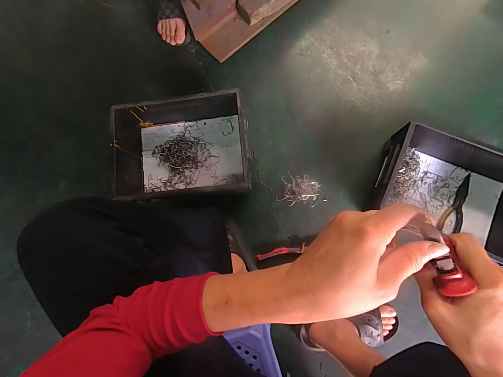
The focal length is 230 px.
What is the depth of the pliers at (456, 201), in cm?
61.1
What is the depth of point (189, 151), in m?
0.56
